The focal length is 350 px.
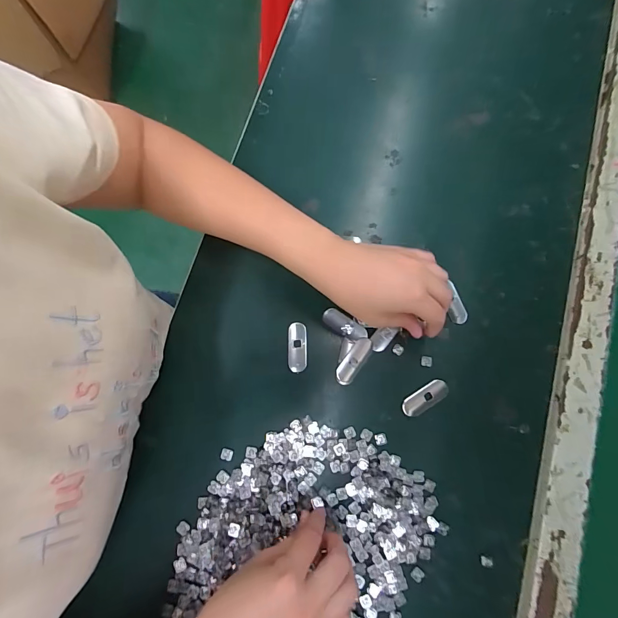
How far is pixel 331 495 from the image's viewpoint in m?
0.334

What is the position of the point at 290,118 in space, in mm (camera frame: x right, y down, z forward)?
(-22, -226, 416)

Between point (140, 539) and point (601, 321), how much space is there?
50.4 centimetres

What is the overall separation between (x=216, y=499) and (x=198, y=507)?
0.018 metres

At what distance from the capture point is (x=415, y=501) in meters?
0.332

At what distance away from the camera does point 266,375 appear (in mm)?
359

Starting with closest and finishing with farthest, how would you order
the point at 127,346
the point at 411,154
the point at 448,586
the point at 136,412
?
the point at 127,346
the point at 136,412
the point at 448,586
the point at 411,154

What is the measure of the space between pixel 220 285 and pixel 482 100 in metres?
0.383

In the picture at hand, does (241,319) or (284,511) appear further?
(241,319)

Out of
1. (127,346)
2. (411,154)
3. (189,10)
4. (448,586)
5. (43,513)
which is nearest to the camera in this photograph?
(43,513)

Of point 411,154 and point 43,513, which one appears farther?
point 411,154

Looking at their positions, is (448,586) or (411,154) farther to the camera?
(411,154)

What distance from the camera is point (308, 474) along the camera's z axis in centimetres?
33.6

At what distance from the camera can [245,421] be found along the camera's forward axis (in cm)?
34.7

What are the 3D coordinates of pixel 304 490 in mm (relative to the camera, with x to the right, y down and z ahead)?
(-4, 172, 332)

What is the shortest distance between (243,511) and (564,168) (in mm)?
506

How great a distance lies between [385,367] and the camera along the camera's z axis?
1.182ft

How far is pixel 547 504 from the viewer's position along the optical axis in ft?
1.094

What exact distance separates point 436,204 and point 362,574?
14.94 inches

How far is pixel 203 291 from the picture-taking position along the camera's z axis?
0.364 m

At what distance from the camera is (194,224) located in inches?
13.26

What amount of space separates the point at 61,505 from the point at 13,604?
0.048 m

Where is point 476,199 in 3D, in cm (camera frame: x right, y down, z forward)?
(19.0, -12.5, 39.7)
